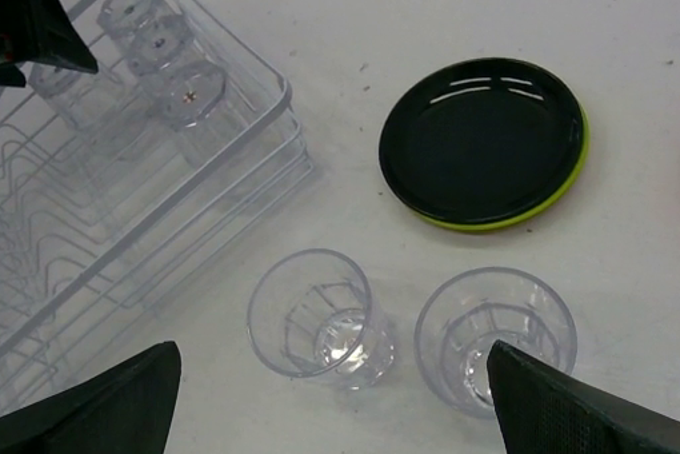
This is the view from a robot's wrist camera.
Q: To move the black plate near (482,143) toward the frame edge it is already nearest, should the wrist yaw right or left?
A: left
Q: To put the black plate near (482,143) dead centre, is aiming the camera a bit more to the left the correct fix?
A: no
